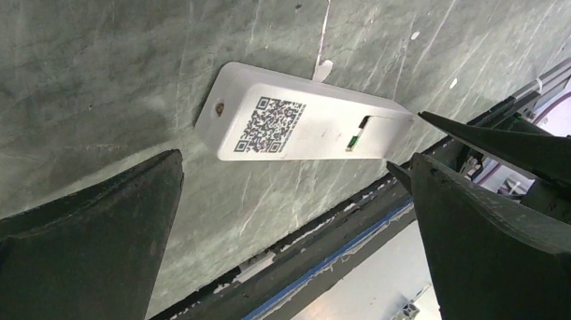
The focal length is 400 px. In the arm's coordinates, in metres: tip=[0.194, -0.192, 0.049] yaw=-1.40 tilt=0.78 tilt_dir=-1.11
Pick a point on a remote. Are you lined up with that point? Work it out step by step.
Remote: at (304, 125)
Where the gripper would land if lowered straight down: (259, 132)
Error right in the image ≈ 0.023 m
Error up in the image ≈ -0.011 m
Image right, in the arm's axes = (cos(yaw), sin(yaw)) = (cos(-1.40), sin(-1.40)) = (0.170, -0.985)
Image up, in the arm's axes = (-sin(yaw), cos(yaw)) = (0.985, 0.170)
Move = error right * image right + error up * image up = 0.023 * (0.170, -0.985) + (-0.011) * (0.985, 0.170) = (-0.007, -0.025) m
Target = tip + move = (0.194, -0.192) + (-0.007, -0.025) = (0.187, -0.217) m
Distance to move = sqrt((-0.007)^2 + (-0.025)^2) = 0.026 m
Lined up (within 0.02 m)? 0.026 >= 0.02, so no
